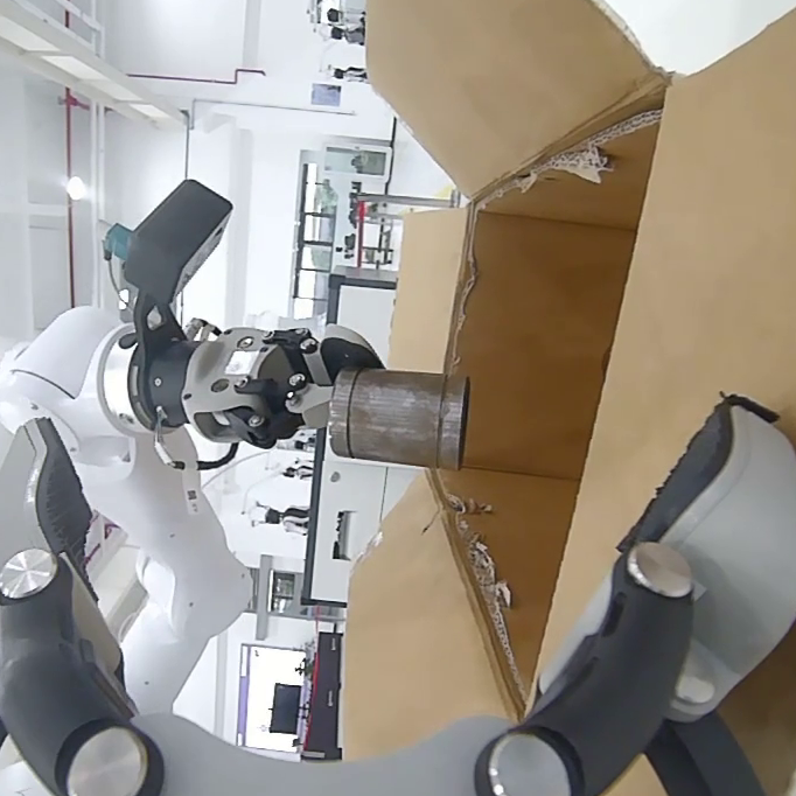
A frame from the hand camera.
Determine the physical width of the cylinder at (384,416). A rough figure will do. 5 centimeters
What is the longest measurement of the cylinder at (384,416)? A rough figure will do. 7 centimeters
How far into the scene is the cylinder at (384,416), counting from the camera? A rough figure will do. 30 centimeters
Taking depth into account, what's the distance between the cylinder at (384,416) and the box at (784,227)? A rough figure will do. 22 centimeters
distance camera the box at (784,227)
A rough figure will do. 10 centimeters
